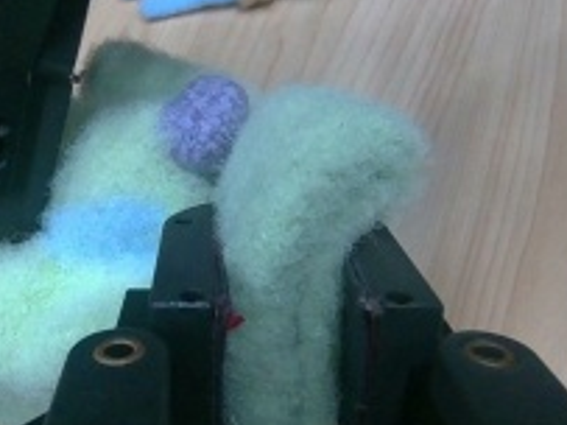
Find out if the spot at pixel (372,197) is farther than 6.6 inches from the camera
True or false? False.
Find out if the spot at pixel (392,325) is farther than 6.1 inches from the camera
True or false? False.
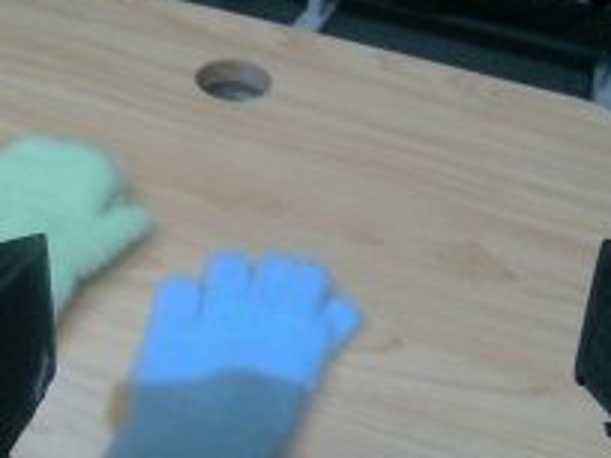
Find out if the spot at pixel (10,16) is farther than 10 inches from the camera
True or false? True.
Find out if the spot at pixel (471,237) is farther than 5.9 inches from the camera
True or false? True.
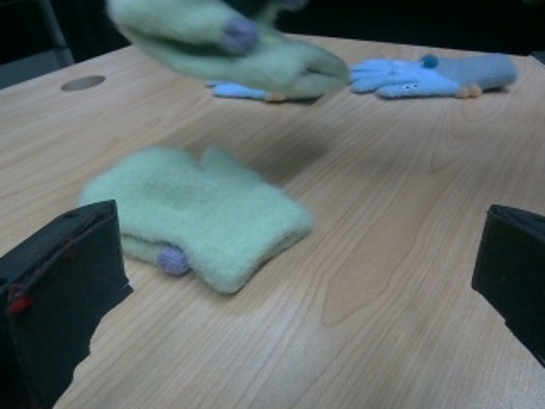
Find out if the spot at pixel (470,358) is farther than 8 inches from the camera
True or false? False.
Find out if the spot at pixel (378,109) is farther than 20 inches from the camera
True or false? False.
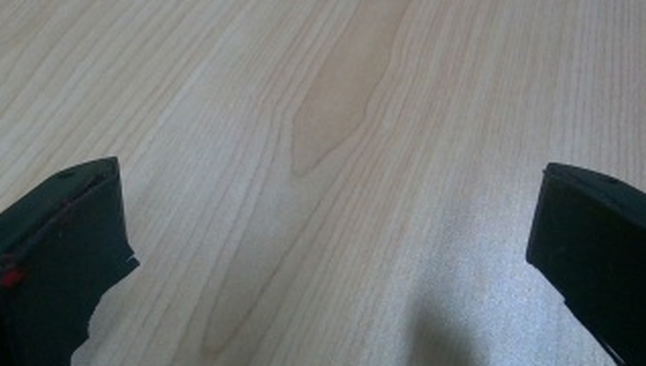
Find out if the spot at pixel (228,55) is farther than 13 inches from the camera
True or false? False.
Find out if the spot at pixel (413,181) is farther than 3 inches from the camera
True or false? True.
